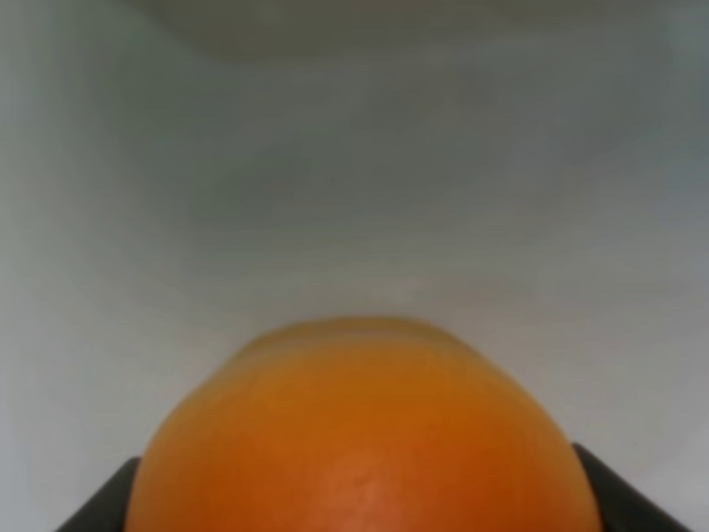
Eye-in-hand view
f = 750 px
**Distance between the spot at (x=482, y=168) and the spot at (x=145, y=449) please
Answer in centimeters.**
6.5 cm

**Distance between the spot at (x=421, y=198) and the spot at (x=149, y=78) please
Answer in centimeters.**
4.2 cm

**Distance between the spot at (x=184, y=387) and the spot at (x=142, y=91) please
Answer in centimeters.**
4.4 cm

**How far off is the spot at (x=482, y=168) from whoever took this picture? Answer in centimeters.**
10.9 cm

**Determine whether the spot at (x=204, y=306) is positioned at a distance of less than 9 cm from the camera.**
No

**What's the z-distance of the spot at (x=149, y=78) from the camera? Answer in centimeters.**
10.5 cm

